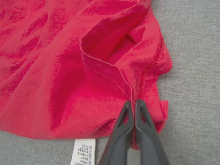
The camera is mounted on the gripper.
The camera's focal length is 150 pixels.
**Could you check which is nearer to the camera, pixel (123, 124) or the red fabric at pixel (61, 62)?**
The closer one is pixel (123, 124).

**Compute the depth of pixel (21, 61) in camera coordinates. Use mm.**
Roughly 198 mm.

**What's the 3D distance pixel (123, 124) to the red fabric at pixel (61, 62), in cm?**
Approximately 8.7 cm.

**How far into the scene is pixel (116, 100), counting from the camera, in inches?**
I'd estimate 5.0 in.

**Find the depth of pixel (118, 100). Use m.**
Close to 0.126 m.

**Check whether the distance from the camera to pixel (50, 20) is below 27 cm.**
Yep

